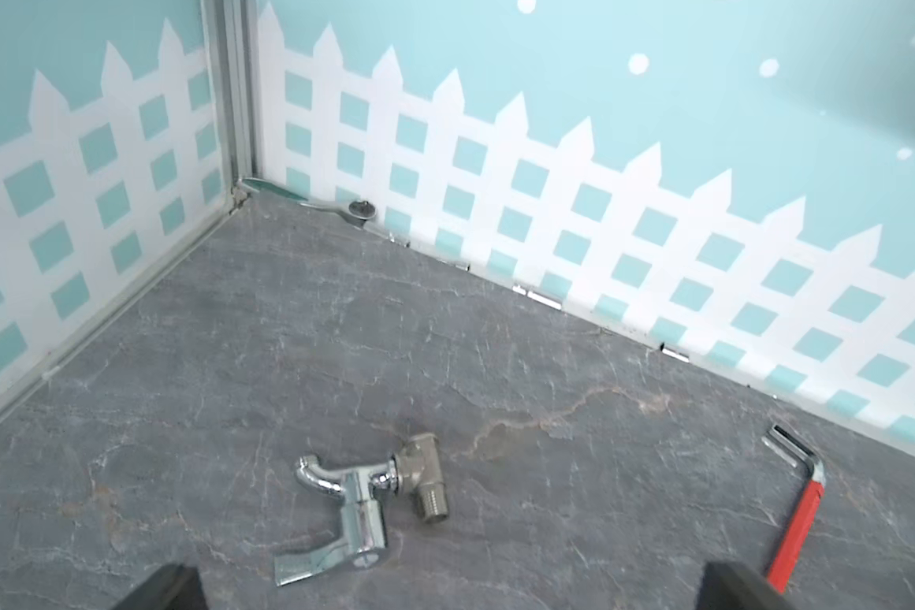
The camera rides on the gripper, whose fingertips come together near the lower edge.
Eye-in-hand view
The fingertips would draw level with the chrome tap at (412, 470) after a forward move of 0.201 m.
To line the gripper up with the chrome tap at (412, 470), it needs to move 0.018 m left.
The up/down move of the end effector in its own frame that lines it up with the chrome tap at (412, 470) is 0.164 m down.
